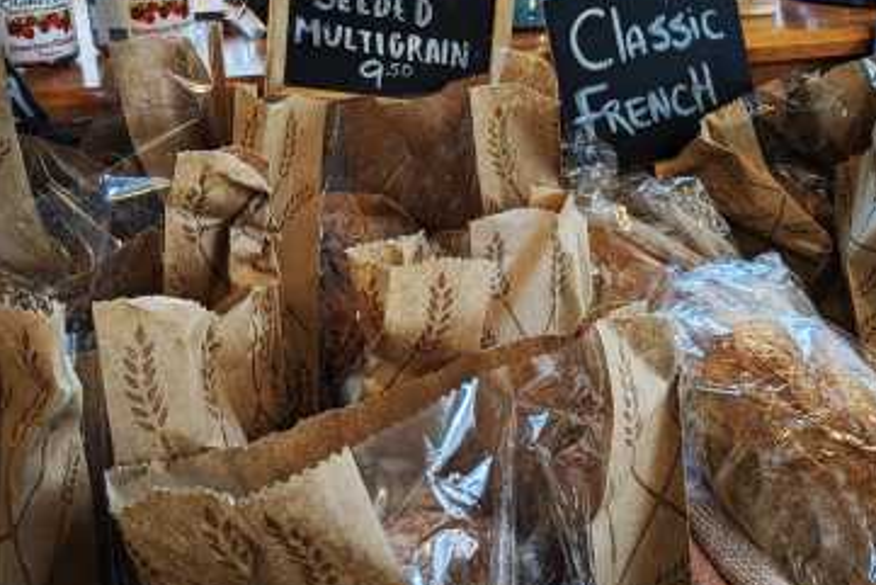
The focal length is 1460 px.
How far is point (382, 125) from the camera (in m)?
0.899
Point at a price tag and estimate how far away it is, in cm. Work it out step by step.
Position in the image: (379, 23)
Opposite edges: (270, 20), (508, 30)
Apparent span = √((508 − 270)² + (30 − 20)²) = 238 px
Real span ≈ 14.8 cm
Depth = focal length × real span / apparent span = 1460 × 14.8 / 238 = 90.8 cm
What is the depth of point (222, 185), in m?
0.765
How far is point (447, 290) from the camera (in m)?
0.727
